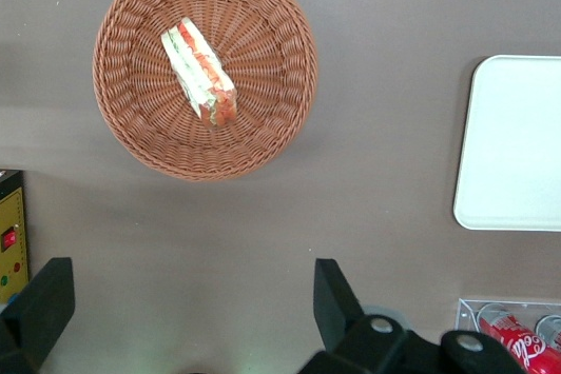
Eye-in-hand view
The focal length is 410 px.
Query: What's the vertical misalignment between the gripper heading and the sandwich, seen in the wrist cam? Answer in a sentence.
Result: To line the gripper up with the sandwich in its own frame, it must move 71 mm up.
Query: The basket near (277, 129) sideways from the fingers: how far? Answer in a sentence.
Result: The TCP must translate sideways to align with the basket, by 84 mm to the right.
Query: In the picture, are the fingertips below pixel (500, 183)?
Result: Yes.
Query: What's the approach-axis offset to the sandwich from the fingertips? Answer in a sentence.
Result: Counting only the direction the gripper points, the sandwich is ahead of the jaw tips by 346 mm.
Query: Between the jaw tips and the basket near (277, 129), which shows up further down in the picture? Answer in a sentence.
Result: In the picture, the jaw tips appear further down.
